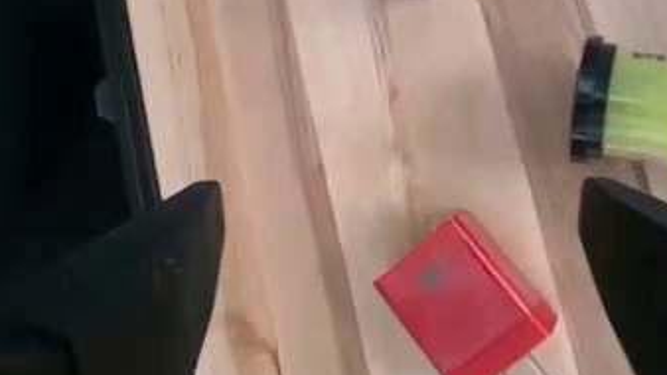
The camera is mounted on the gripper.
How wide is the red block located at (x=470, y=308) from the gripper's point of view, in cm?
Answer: 4.5 centimeters
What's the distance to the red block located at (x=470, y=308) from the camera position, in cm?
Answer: 23.3 centimeters
